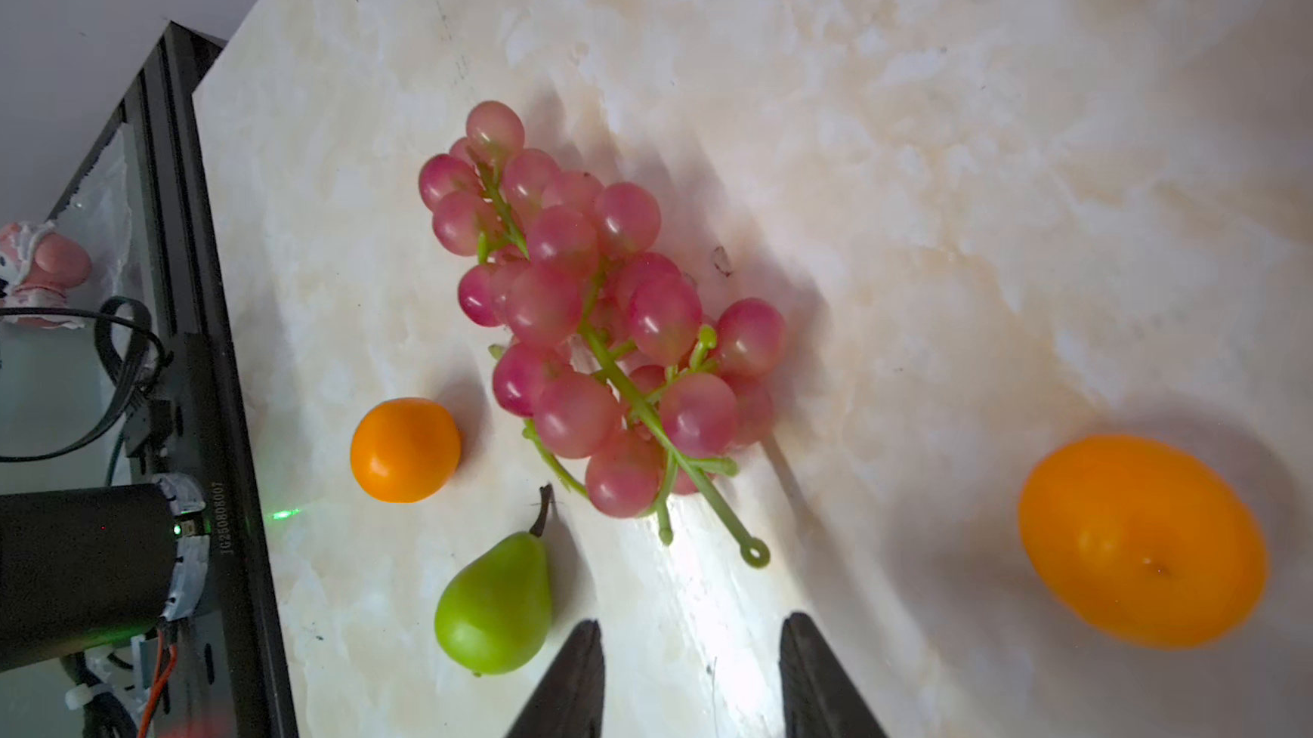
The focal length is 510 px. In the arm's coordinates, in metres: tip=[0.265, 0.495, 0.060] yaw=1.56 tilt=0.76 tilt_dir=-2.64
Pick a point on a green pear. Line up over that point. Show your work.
Green pear: pixel (495, 607)
Where the gripper would land: (755, 586)
Gap right in the image ≈ -0.068 m
Gap up in the image ≈ -0.007 m
Image right, in the arm's axes = (cos(yaw), sin(yaw)) = (cos(1.56), sin(1.56)) = (0.011, 1.000)
Image up, in the arm's axes = (-sin(yaw), cos(yaw)) = (-1.000, 0.011)
Move = gap right × image right + gap up × image up = -0.068 × (0.011, 1.000) + (-0.007) × (-1.000, 0.011) = (0.006, -0.068) m
New position = tip + move = (0.265, 0.495) + (0.006, -0.068) = (0.271, 0.427) m
Distance to move = √(0.006² + (-0.068)²) = 0.068 m
Lined up before moving (within 0.02 m)? 0.068 ≥ 0.02, so no
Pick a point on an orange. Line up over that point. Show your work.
Orange: pixel (1141, 535)
Where the gripper would land: (755, 586)
Gap right in the image ≈ 0.074 m
Gap up in the image ≈ 0.021 m
Image right, in the arm's axes = (cos(yaw), sin(yaw)) = (cos(1.56), sin(1.56)) = (0.011, 1.000)
Image up, in the arm's axes = (-sin(yaw), cos(yaw)) = (-1.000, 0.011)
Move = gap right × image right + gap up × image up = 0.074 × (0.011, 1.000) + 0.021 × (-1.000, 0.011) = (-0.020, 0.074) m
New position = tip + move = (0.265, 0.495) + (-0.020, 0.074) = (0.245, 0.569) m
Distance to move = √((-0.020)² + 0.074²) = 0.077 m
Lined up before moving (within 0.02 m)? 0.077 ≥ 0.02, so no
